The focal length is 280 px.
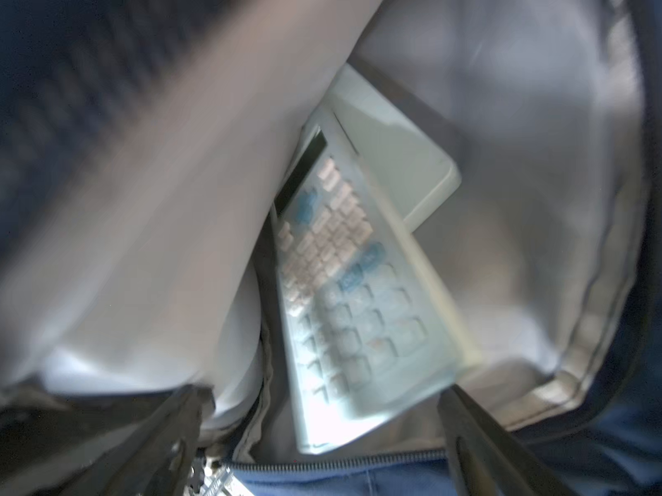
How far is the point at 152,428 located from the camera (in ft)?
0.247

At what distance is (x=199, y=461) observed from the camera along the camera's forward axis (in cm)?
35.0

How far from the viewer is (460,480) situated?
79 millimetres

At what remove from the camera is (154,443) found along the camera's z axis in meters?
0.074

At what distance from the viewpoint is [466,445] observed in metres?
0.073

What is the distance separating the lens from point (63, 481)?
8.9cm

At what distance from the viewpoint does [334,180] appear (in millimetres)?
134

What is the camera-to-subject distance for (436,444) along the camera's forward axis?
156 mm

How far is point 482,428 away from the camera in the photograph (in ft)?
0.232
